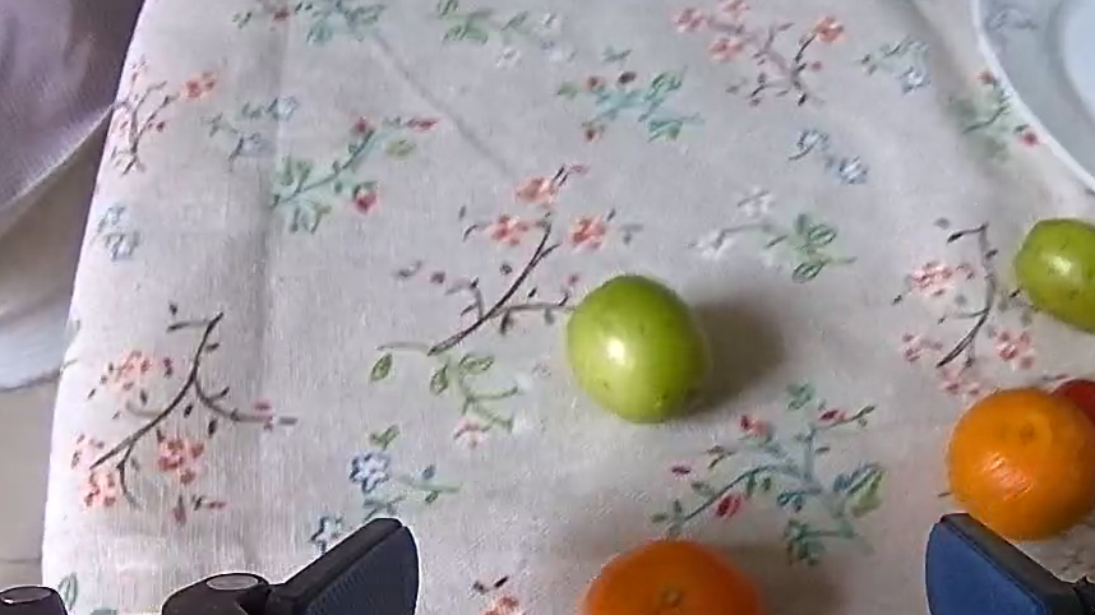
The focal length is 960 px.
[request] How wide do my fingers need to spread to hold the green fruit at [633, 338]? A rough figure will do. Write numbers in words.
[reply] thirty-one millimetres
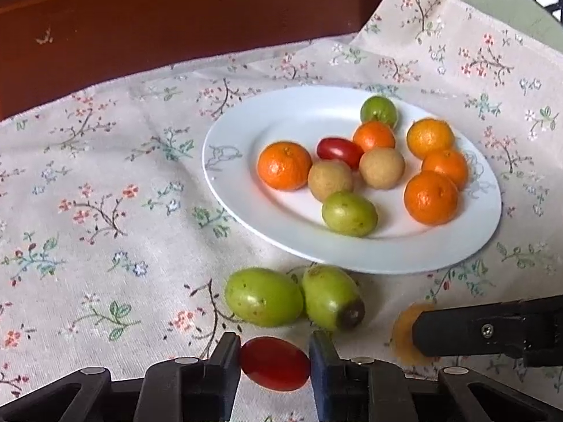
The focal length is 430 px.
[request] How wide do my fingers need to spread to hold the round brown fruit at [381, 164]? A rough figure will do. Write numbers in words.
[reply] twenty-eight millimetres
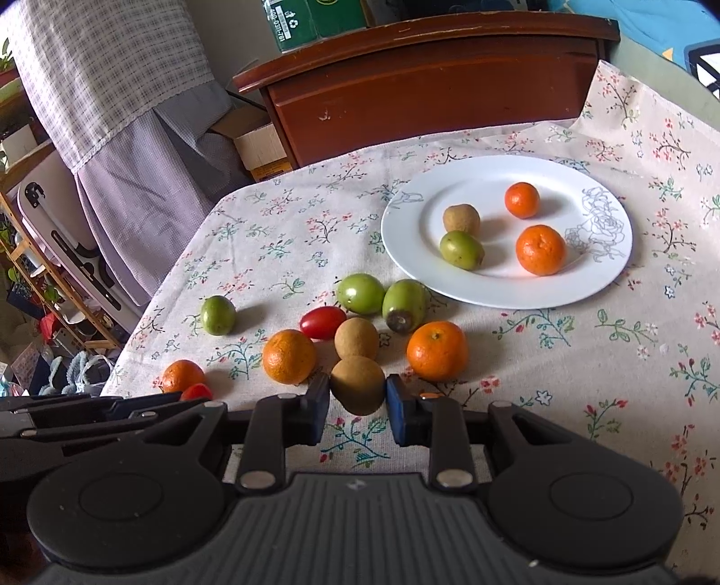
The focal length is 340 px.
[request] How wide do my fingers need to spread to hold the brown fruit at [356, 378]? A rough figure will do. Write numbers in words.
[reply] twenty-two millimetres
